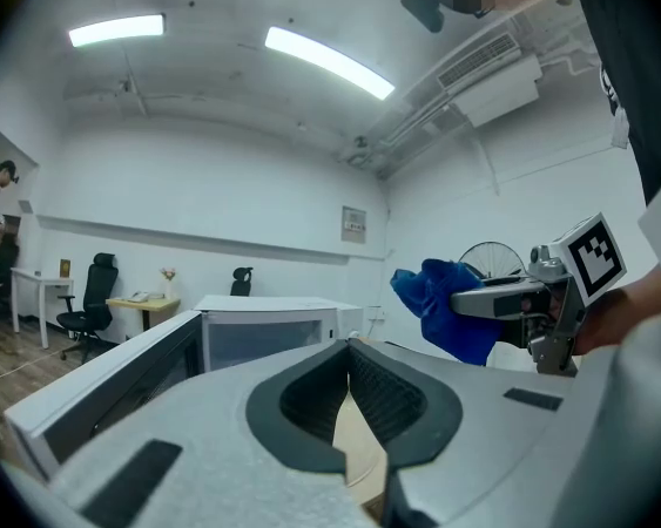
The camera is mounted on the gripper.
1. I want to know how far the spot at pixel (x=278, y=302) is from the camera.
20.9 in
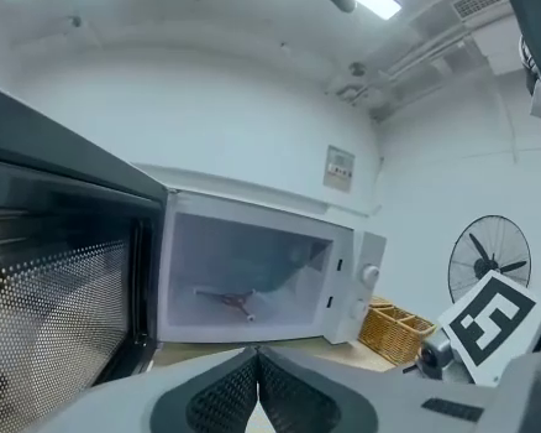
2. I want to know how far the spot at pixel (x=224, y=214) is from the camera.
10.3 in
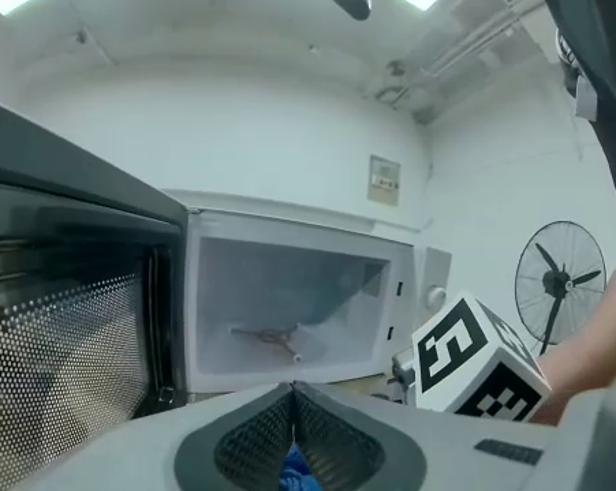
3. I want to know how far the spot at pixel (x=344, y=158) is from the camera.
88.3 in
